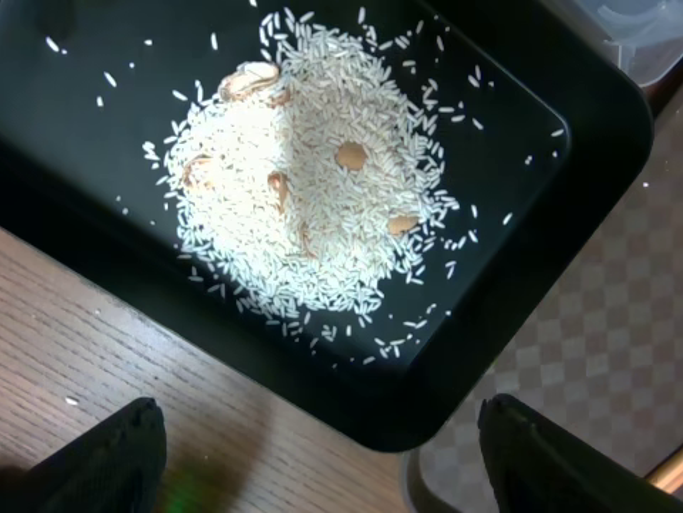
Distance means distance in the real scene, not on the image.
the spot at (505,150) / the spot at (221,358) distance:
16.2 cm
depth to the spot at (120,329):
22.3 cm
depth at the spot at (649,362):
25.7 cm
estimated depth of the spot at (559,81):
20.7 cm
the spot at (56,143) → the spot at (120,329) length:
9.2 cm
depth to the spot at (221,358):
18.6 cm
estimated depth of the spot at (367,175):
21.3 cm
